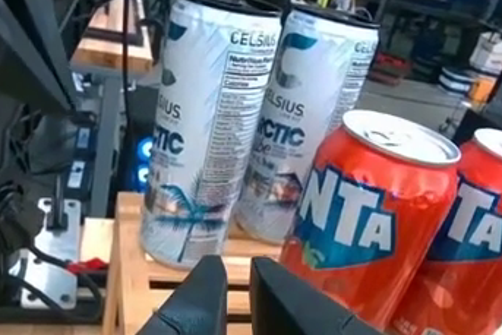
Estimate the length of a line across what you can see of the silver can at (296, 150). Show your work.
Actual span ≈ 15.3 cm
Edge pixels: (269, 242), (338, 12)
Span in pixels = √((338 - 269)² + (242 - 12)²) = 240 px
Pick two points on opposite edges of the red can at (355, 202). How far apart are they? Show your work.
Actual span ≈ 6.1 cm
Edge pixels: (308, 177), (429, 242)
Span in pixels = √((429 - 308)² + (242 - 177)²) = 137 px
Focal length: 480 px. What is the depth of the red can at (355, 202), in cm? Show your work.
Distance from the camera = focal length · actual span / span in pixels = 480 · 6.1 / 137 = 21.4 cm
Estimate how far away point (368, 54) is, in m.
0.279
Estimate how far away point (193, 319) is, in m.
0.074
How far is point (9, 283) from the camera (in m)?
0.441
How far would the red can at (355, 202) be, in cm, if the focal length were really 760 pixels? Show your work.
Distance from the camera = focal length · actual span / span in pixels = 760 · 6.1 / 137 = 33.8 cm
